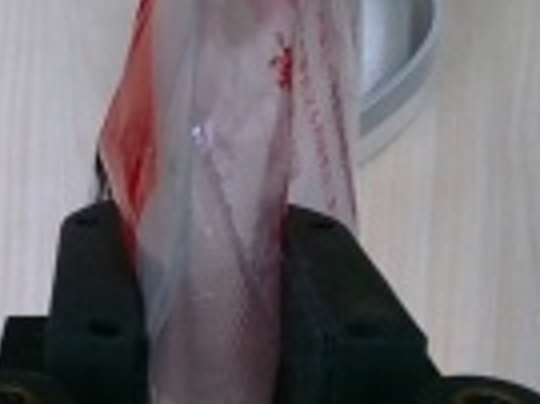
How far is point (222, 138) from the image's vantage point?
3.78 inches

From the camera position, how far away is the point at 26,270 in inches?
15.67

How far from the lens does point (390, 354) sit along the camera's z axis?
0.083 m

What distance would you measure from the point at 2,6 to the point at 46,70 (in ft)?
0.132

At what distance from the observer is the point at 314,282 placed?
9.4cm

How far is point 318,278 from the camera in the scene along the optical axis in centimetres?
9.4

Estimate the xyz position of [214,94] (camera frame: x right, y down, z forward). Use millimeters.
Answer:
(-6, -12, 96)

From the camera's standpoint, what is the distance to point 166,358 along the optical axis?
0.304ft

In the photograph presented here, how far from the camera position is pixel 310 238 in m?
0.103

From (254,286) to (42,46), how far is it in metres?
0.340

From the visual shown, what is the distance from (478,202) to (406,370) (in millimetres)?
300

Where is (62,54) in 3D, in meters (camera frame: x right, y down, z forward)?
(-0.099, -0.070, 0.406)

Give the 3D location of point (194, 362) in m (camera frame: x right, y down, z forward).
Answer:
(-0.008, 0.017, 0.094)

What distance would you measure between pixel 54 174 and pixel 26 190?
1.6 cm

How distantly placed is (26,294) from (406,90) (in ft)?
0.667

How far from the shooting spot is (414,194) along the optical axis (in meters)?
0.379

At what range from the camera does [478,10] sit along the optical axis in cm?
38.4
